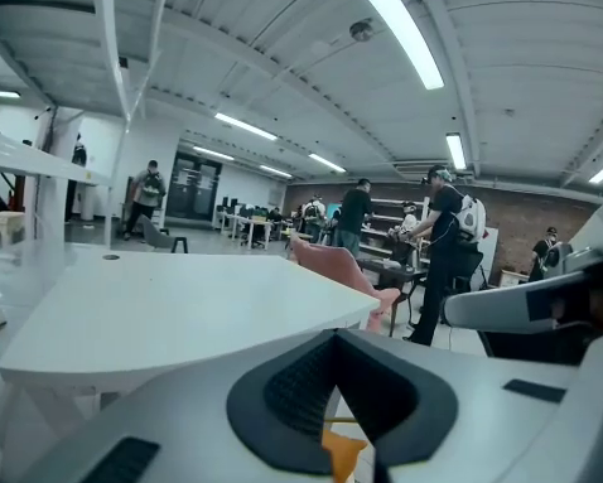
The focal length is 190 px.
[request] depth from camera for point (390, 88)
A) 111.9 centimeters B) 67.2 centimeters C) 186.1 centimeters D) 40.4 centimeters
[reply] C
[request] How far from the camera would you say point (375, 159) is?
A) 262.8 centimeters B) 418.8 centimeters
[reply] B
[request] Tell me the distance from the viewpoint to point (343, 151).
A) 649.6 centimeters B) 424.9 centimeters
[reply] B
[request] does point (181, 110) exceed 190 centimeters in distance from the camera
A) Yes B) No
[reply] A
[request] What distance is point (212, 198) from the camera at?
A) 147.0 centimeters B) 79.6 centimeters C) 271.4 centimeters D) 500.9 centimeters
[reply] D
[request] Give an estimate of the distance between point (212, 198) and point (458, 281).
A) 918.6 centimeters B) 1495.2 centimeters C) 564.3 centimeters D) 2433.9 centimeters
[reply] C
